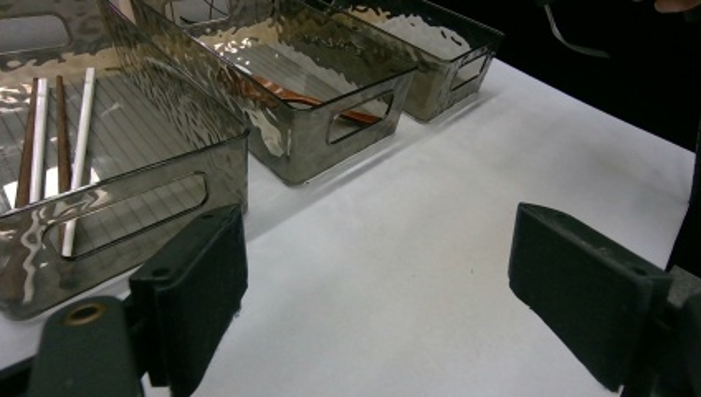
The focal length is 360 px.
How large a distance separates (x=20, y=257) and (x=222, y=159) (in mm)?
107

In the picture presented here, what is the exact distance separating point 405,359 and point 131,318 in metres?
0.187

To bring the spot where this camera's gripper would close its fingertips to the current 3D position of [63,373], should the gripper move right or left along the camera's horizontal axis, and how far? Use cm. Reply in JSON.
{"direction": "left", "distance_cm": 5.0}

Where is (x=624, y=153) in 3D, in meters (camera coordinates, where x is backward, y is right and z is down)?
(-0.448, 0.348, -0.057)

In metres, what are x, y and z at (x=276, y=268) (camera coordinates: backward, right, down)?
(-0.246, -0.049, 0.049)

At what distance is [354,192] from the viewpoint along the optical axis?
31.2 centimetres

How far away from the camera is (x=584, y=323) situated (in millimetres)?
74

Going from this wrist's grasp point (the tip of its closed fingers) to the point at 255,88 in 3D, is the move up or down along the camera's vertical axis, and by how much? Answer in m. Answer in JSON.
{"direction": "up", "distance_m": 0.089}

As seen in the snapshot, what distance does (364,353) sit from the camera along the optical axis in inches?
8.55

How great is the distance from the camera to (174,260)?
7.1 cm

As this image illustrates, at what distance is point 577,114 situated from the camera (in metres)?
0.499

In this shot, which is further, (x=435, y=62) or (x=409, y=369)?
(x=435, y=62)

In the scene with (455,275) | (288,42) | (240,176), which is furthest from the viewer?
(288,42)

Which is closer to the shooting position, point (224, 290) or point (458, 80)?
point (224, 290)

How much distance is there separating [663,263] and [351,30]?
1.240 ft

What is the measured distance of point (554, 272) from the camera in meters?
0.081

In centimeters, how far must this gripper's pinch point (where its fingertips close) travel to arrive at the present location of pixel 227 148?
13.9

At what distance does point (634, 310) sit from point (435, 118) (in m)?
0.381

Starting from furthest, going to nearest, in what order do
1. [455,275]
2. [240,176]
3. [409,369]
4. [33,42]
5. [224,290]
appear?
1. [33,42]
2. [455,275]
3. [240,176]
4. [409,369]
5. [224,290]

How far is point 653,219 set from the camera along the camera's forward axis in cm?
36.5

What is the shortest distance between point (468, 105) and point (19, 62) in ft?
1.567

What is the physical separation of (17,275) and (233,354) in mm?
114

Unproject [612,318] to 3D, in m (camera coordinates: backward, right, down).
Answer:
(-0.068, 0.050, 0.023)

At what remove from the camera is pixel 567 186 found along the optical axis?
0.377m

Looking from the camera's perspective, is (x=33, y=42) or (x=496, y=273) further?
(x=33, y=42)

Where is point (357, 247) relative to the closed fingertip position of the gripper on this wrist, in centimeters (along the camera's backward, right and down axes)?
(-16.0, -0.4, 3.1)

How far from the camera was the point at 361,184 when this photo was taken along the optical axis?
320mm
